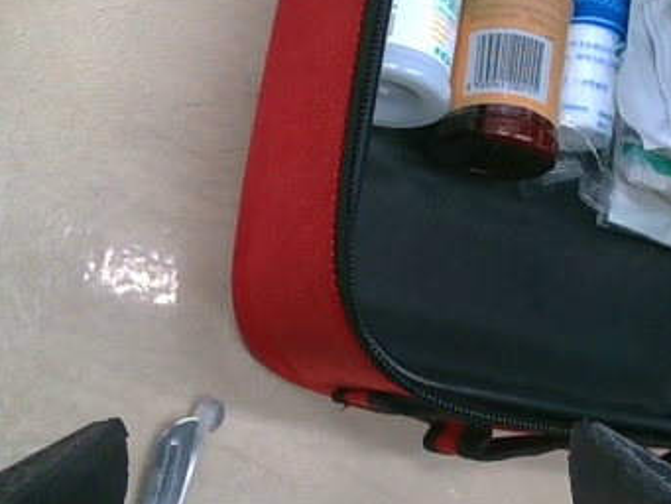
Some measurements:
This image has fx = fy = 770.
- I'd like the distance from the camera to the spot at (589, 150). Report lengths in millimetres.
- 291 millimetres
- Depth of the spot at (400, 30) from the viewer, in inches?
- 9.3 inches
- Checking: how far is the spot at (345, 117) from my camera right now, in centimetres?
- 19.0 centimetres
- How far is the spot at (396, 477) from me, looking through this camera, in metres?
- 0.275 metres
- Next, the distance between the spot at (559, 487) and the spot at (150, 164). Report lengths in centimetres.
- 20.2 centimetres
